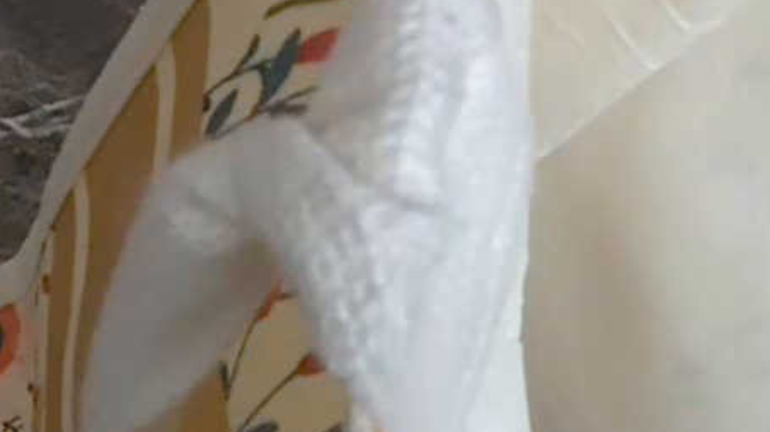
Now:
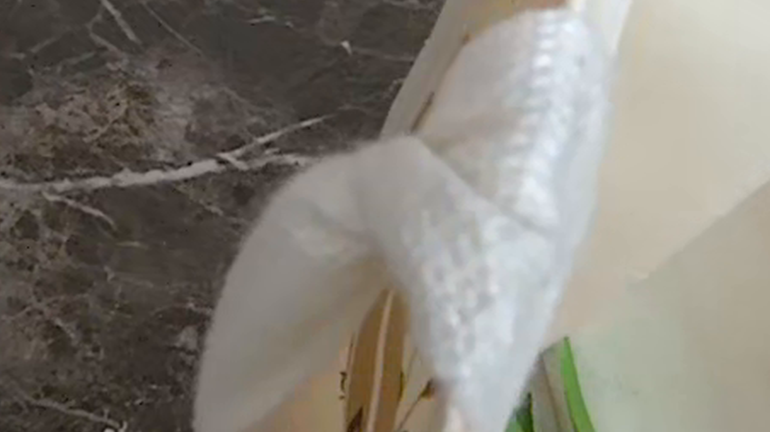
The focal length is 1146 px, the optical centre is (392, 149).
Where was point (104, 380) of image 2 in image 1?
out of view
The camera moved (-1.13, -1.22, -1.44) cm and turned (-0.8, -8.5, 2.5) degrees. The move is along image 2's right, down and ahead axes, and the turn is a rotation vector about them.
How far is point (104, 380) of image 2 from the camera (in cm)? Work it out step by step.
In image 1: out of view, so can't triangulate
Depth by eye ≈ 35.9 cm
